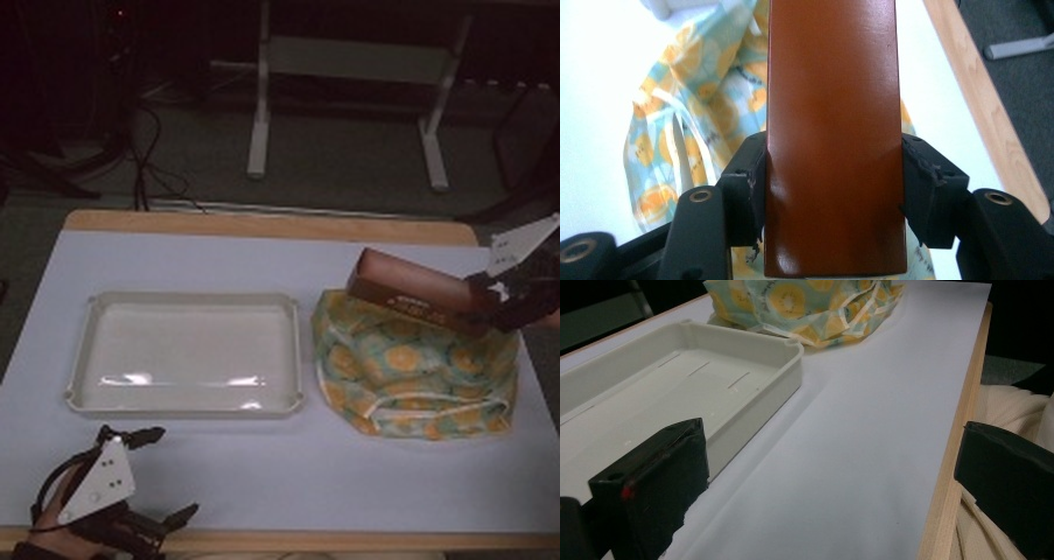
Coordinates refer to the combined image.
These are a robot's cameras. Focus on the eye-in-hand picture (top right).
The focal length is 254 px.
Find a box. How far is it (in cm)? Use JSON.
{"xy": [830, 145], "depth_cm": 7.8}
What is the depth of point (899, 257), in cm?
7.5
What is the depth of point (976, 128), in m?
0.330
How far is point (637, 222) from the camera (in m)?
0.226
